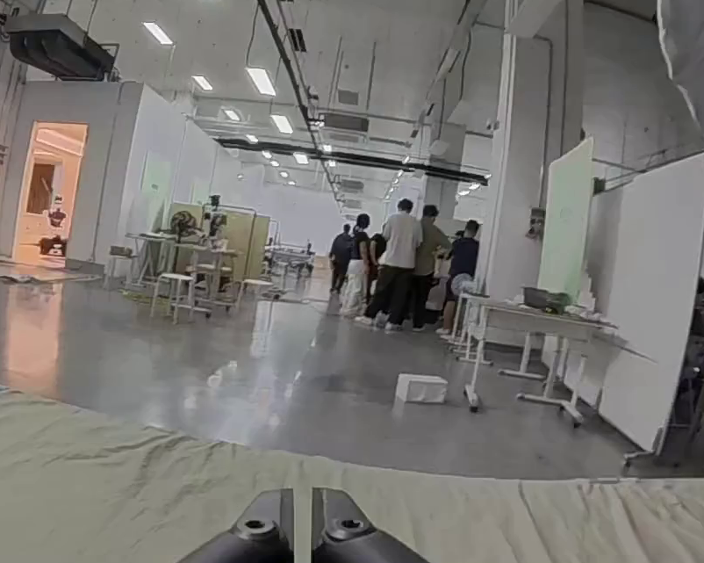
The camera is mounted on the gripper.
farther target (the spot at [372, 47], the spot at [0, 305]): spot at [372, 47]
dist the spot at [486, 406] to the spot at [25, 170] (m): 7.1
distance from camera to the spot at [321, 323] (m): 6.1
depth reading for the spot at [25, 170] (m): 6.4
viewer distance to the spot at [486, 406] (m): 3.5
